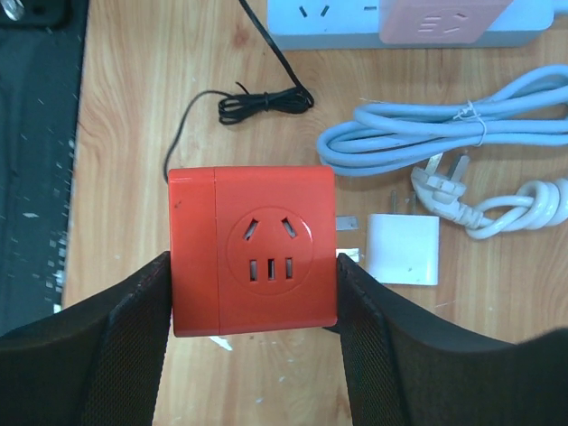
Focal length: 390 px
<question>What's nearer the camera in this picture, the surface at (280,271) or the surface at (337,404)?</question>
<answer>the surface at (280,271)</answer>
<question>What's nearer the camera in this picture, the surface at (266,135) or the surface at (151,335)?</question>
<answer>the surface at (151,335)</answer>
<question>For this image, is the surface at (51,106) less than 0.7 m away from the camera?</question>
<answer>yes</answer>
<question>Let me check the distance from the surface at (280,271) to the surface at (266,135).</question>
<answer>0.156 m</answer>
